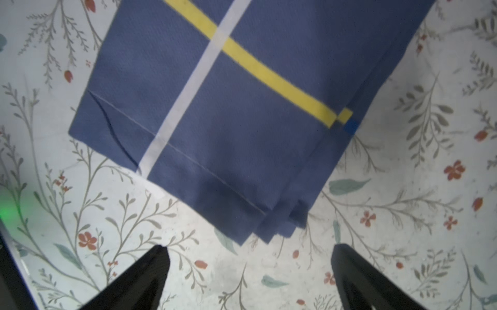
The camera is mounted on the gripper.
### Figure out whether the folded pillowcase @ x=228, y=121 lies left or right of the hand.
Left

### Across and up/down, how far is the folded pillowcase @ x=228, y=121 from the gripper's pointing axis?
Left: 0.013 metres and up: 0.055 metres

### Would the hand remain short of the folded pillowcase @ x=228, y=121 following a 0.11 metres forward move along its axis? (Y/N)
N

